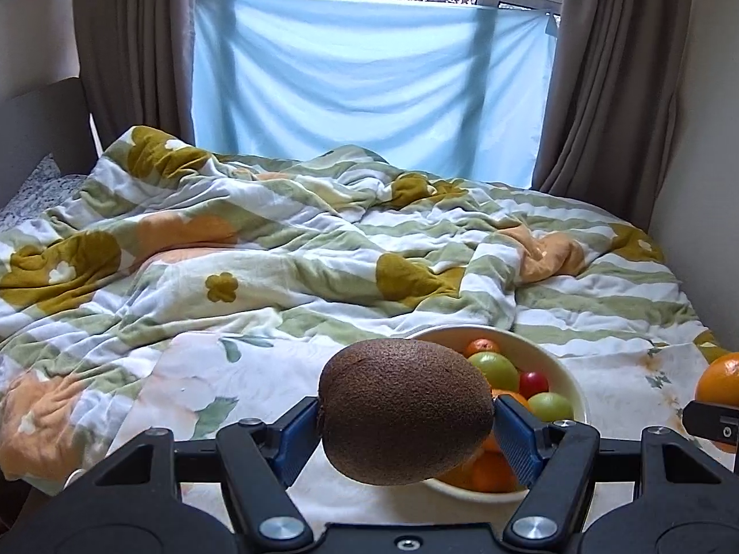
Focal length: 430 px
### Does a 3 centimetres opening suffice to grasp the kiwi across its width?
No

### What's the range from the camera to the bowl? Round it. Don't use digits.
Forty-one centimetres

